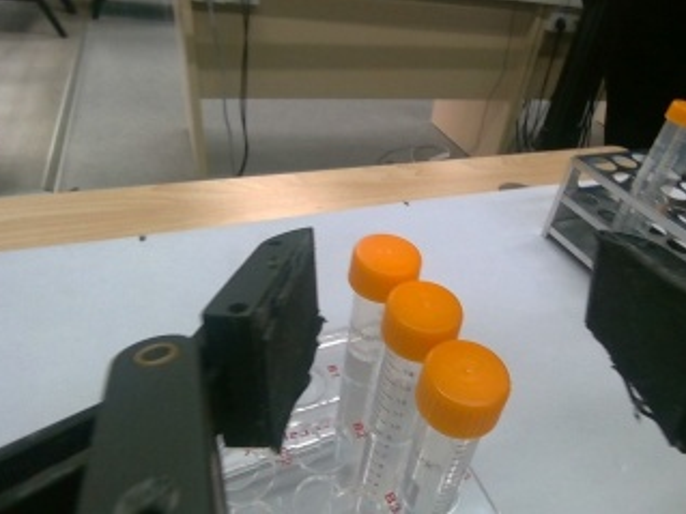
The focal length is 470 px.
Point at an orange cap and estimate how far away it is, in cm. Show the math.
Pixel: (465, 379)
Opposite edges: (446, 433), (479, 344)
Apparent span = sqrt((479 - 446)**2 + (433 - 344)**2) = 95 px
Real span ~ 2.2 cm
Depth = focal length * real span / apparent span = 470 * 2.2 / 95 = 10.9 cm
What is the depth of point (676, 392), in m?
0.078
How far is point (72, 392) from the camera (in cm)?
21.4
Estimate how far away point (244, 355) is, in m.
0.071
